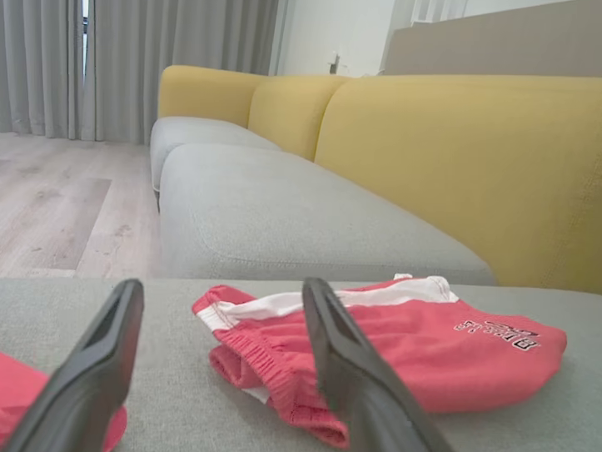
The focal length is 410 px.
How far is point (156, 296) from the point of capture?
1.233ft

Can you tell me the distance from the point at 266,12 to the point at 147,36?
998mm

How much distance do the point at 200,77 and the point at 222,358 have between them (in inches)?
105.76

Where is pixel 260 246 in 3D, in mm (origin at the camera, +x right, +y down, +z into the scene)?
(-65, 33, 654)

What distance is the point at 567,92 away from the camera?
2.704ft

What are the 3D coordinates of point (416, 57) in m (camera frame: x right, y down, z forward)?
(0.440, -0.655, 1.752)

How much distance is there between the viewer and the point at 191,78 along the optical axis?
263.9 cm

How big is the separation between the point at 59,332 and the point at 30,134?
353.4cm

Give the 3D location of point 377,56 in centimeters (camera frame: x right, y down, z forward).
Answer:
(33.1, -75.6, 198.2)

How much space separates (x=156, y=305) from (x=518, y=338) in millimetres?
296

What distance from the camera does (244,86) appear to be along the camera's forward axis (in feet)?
8.857

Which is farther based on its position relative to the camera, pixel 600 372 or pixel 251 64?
pixel 251 64

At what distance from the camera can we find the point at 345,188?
1.114 metres

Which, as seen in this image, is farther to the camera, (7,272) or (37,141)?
(37,141)

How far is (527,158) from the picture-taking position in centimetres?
83.9

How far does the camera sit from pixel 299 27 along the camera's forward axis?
9.811 ft

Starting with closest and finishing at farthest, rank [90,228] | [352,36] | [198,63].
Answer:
[90,228]
[352,36]
[198,63]

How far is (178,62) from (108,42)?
572mm

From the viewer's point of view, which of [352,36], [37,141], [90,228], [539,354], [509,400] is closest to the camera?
[509,400]

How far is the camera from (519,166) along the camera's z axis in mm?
851

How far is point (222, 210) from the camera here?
0.766 meters

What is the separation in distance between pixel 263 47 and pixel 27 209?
2.618 metres

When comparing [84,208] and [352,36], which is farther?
[352,36]
